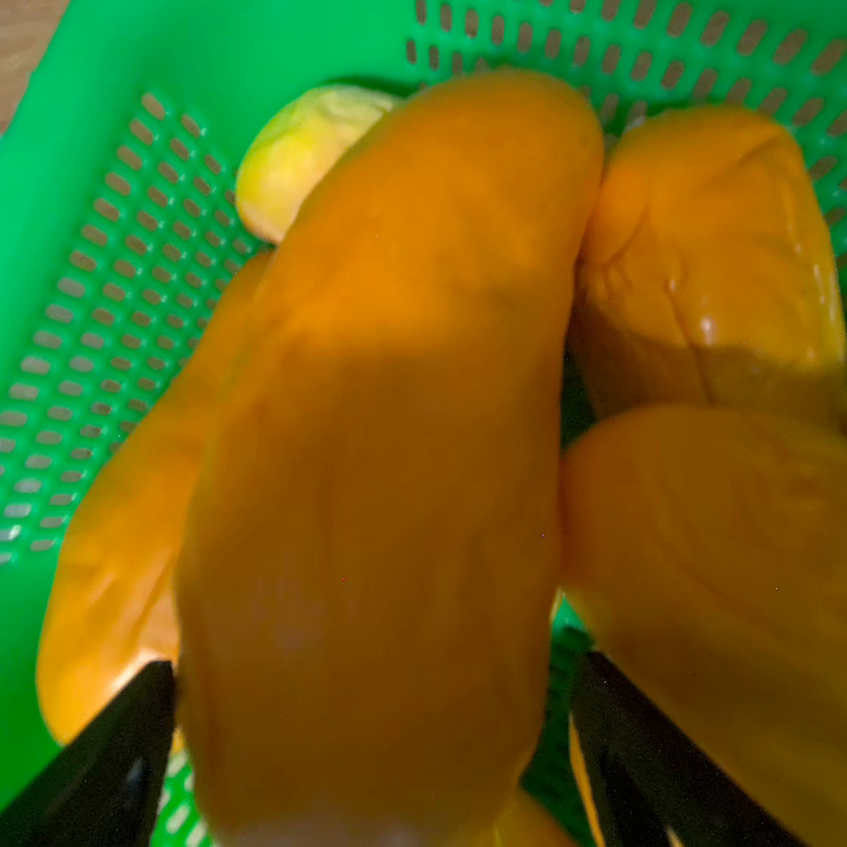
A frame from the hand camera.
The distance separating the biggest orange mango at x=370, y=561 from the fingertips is 3.1cm.
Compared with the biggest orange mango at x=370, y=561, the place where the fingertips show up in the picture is lower.
